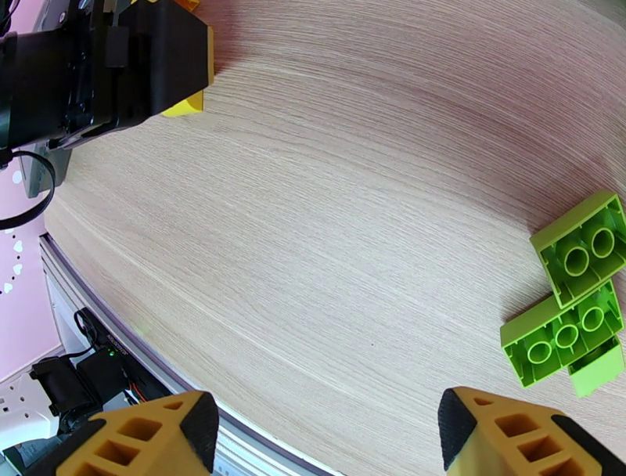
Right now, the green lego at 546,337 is 4.2 inches from the gripper tips.
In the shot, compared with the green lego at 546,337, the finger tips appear lower.
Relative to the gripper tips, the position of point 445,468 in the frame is lower.
